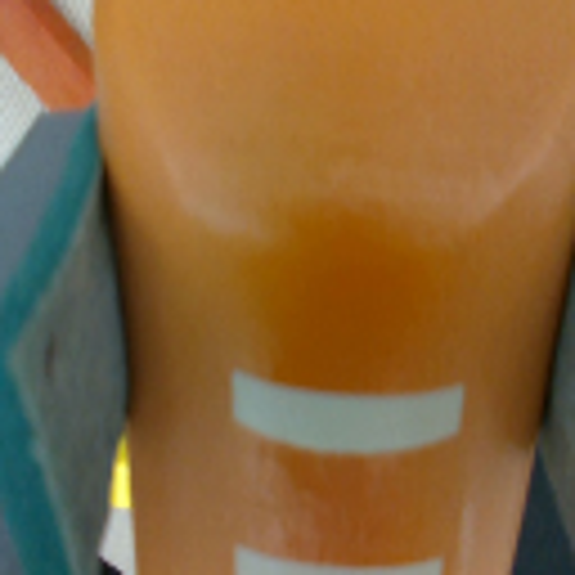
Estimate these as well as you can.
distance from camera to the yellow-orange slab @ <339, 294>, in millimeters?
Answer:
55 millimeters
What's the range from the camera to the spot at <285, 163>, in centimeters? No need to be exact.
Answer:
5 centimeters
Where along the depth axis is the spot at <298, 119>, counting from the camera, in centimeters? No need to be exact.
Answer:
5 centimeters
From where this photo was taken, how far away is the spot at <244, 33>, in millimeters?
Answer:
53 millimeters
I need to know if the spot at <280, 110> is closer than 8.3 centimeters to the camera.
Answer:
yep
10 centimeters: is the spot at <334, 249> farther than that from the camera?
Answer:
nope
